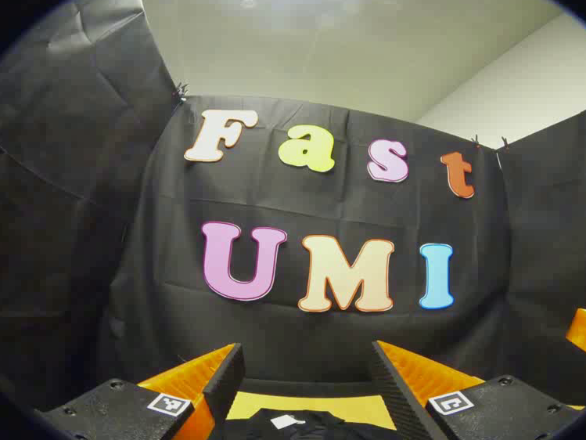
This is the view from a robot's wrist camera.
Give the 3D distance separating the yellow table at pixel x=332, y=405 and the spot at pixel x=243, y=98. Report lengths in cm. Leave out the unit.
144.8
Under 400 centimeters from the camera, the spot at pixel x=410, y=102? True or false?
true
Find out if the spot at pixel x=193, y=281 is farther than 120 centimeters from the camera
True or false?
false
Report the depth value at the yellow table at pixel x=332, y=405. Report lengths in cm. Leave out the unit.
49.8
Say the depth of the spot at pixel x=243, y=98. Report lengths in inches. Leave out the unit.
42.7
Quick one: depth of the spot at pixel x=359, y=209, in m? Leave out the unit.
0.856
